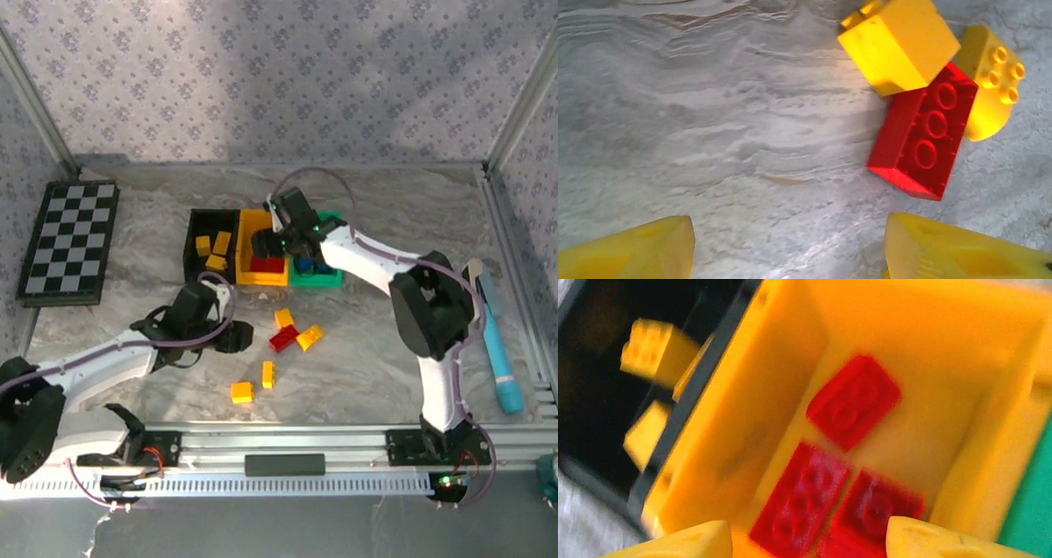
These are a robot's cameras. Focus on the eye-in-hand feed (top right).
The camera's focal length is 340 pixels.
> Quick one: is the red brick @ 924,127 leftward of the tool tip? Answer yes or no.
no
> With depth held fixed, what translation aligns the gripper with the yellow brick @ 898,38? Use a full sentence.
The end effector points straight at the yellow brick @ 898,38 after shifting 0.047 meters right and 0.036 meters up.
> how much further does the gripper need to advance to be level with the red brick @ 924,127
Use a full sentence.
Along the tool axis, the red brick @ 924,127 sits beyond the tool tip by 0.068 meters.
